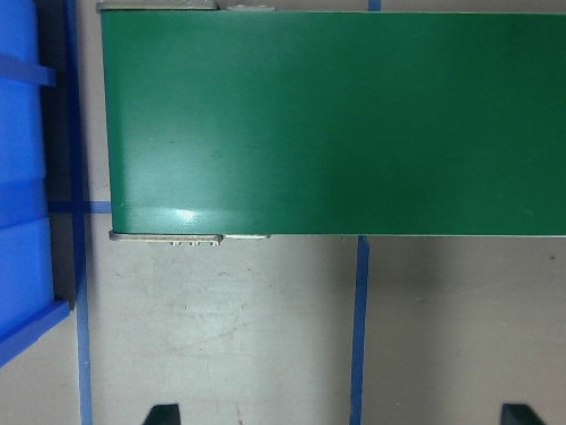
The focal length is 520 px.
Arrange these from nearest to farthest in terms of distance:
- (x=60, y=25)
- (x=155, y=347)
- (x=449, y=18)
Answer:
(x=449, y=18) < (x=60, y=25) < (x=155, y=347)

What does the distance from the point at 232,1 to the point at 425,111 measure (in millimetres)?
178

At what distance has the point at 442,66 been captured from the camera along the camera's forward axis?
349 mm

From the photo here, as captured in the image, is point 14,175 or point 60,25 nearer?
point 14,175

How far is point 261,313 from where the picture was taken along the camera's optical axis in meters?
0.450

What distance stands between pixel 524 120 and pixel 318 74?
144 millimetres

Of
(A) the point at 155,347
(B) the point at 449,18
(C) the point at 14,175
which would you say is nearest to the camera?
(B) the point at 449,18

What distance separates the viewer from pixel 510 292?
17.23 inches

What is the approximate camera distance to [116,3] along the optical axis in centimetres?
35.2

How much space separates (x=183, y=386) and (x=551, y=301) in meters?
0.328

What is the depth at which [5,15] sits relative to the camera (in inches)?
14.52

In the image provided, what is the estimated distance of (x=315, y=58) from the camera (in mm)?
352

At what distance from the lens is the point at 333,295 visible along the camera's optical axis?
1.460 feet

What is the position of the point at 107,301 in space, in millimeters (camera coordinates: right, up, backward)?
(-150, -76, -454)

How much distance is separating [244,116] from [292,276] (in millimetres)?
150

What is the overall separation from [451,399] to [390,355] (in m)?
0.069

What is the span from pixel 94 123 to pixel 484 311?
14.21 inches

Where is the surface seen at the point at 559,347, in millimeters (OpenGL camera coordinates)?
(240, -117, -442)

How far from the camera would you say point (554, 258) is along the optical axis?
1.417 feet

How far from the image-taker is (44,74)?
0.407m

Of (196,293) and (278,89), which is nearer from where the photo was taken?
(278,89)

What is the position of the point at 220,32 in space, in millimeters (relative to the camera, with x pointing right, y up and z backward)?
(-41, 119, -352)

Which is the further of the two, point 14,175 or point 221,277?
point 221,277
